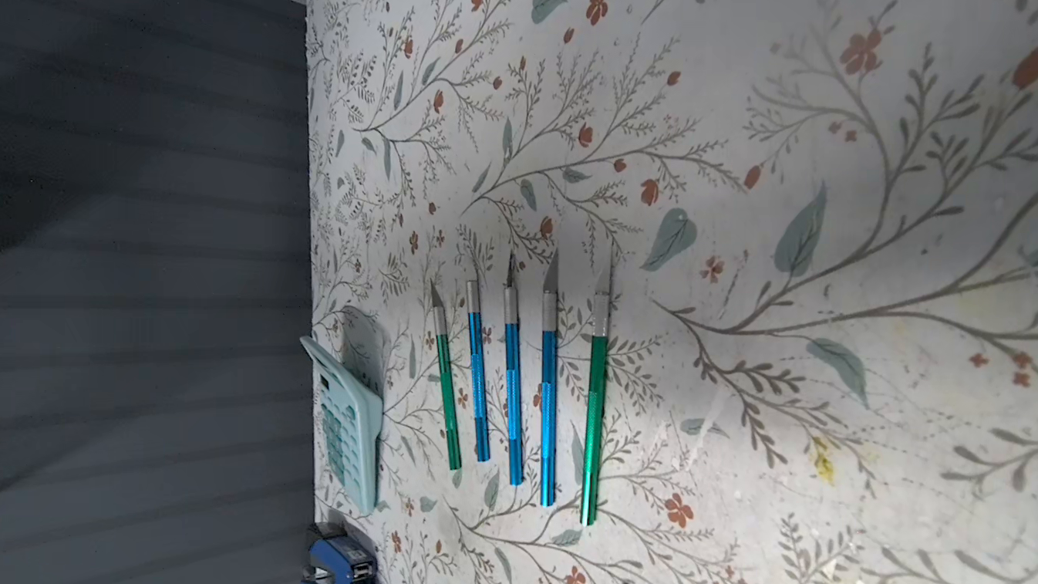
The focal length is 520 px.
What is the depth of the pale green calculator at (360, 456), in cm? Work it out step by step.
Physical span ≈ 14.0 cm
Edges: (339, 360), (372, 511)
Span in the image = sqrt((372 - 339)^2 + (511 - 360)^2) = 155 px
Distance from the camera = focal length * physical span / span in the image = 520 * 14.0 / 155 = 47.0 cm
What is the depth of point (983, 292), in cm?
15.2
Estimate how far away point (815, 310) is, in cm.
18.7
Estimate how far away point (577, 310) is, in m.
0.28
